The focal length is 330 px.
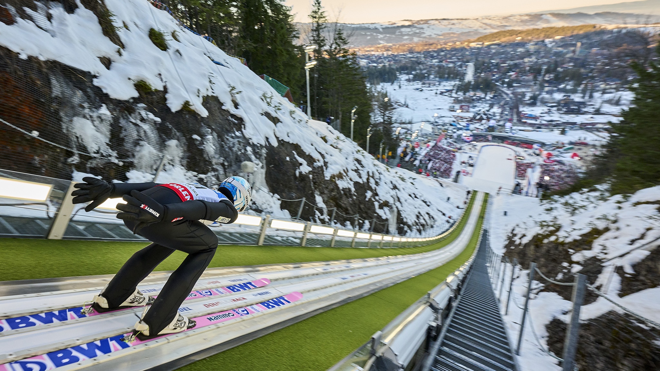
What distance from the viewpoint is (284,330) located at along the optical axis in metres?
3.67

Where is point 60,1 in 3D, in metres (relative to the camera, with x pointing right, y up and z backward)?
(-7.68, 5.23, -9.35)

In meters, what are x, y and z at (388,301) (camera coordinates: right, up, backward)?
(1.15, -2.27, -6.44)

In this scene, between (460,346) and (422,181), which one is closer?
(460,346)

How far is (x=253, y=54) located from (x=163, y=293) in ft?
136

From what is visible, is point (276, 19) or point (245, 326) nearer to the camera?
point (245, 326)

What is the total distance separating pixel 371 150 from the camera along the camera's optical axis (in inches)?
2921

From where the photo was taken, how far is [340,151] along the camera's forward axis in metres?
23.6

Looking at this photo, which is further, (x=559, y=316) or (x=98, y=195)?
(x=559, y=316)

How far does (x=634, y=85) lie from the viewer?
1888 centimetres

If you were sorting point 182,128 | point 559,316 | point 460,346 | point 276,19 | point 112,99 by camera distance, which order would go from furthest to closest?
point 276,19 → point 182,128 → point 112,99 → point 559,316 → point 460,346

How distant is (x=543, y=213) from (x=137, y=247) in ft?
97.1

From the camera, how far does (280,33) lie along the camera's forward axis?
134ft

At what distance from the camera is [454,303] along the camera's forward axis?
6574 mm

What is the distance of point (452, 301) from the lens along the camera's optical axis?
6.23 metres

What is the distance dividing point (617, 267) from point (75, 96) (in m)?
14.5

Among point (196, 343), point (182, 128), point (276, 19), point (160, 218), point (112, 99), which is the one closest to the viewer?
point (160, 218)

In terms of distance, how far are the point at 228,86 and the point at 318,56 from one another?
46416mm

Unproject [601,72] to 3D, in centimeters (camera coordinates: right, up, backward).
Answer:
(1368, 571, -1656)

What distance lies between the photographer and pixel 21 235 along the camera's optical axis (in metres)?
4.27

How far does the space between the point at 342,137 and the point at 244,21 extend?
22.3 m

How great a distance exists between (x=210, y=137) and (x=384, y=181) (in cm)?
1886

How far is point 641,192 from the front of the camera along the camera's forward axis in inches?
501
